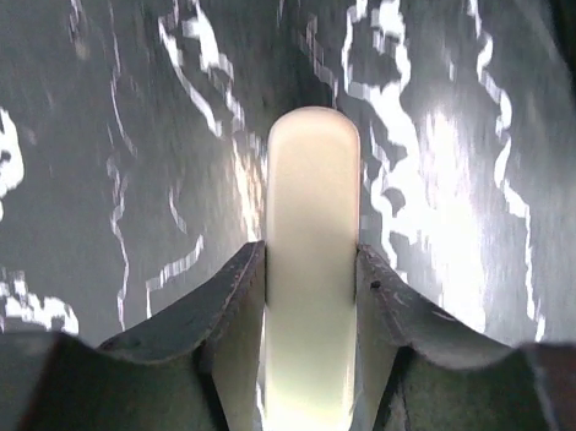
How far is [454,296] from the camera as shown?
0.190 meters

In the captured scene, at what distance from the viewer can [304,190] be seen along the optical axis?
137mm

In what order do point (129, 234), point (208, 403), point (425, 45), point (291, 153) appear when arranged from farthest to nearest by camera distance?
point (129, 234) → point (425, 45) → point (291, 153) → point (208, 403)

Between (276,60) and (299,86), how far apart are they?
0.040 feet

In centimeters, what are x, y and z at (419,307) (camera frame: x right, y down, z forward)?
(2.5, 1.8, 9.2)

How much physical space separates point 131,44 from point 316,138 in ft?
0.277

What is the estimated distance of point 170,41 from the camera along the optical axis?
17.0 centimetres

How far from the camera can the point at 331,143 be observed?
135 millimetres

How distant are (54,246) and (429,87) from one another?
16.0 centimetres

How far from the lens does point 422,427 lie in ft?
0.193

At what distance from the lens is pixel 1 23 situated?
0.572 ft

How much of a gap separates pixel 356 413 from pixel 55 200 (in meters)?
0.152

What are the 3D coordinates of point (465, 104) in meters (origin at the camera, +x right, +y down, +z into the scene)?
(0.064, -0.040, 0.167)

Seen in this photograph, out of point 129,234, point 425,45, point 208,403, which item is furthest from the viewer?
point 129,234

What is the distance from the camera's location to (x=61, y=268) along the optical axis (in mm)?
203

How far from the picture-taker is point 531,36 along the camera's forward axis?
158 mm

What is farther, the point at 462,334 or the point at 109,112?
the point at 109,112

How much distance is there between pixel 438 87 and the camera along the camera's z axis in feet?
0.545

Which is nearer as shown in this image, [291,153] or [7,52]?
[291,153]

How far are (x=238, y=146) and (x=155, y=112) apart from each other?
3.3cm

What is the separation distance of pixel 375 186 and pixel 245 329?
10.6cm

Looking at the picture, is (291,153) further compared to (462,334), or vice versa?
(291,153)

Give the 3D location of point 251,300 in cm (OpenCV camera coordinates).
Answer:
(-0.7, 1.7, 9.7)
